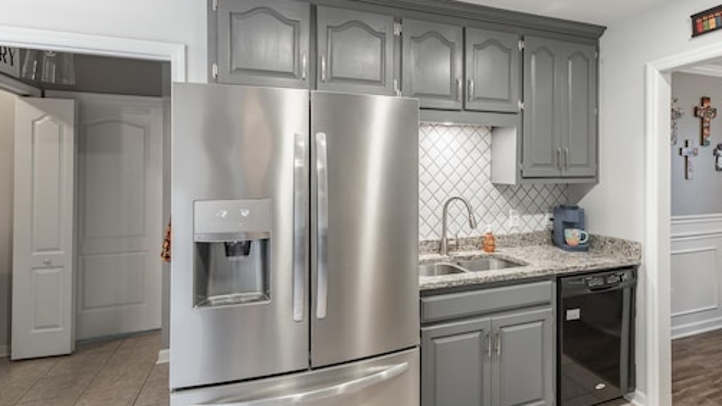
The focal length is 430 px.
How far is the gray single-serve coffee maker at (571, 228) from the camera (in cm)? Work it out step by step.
Endpoints: (570, 205), (570, 250)
True span ≈ 32.9 cm
Span in the image = 250 - 205 = 45 px
Distance = focal length × true span / span in the image = 430 × 32.9 / 45 = 314.4 cm
